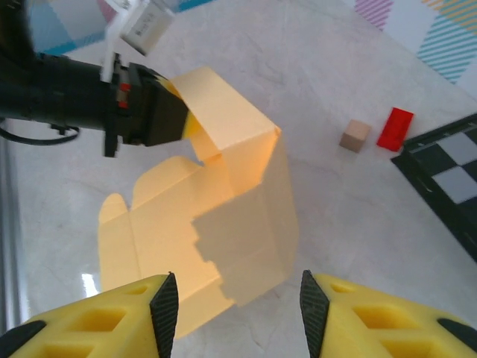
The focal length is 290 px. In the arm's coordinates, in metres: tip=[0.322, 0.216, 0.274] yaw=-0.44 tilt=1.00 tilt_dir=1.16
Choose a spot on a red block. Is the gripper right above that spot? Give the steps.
Red block: pixel (393, 136)
Going straight down, the gripper lands at: (251, 337)
Error right in the image ≈ 0.210 m
Error up in the image ≈ 0.247 m
Image right, in the arm's axes = (cos(yaw), sin(yaw)) = (cos(-0.44), sin(-0.44)) = (0.905, -0.426)
Image up, in the arm's axes = (-sin(yaw), cos(yaw)) = (0.426, 0.905)
Move = error right * image right + error up * image up = 0.210 * (0.905, -0.426) + 0.247 * (0.426, 0.905) = (0.295, 0.134) m
New position = tip + move = (0.322, 0.216) + (0.295, 0.134) = (0.617, 0.350) m
Distance to move = sqrt(0.295^2 + 0.134^2) = 0.324 m
Lined up (within 0.02 m)? 0.324 >= 0.02, so no
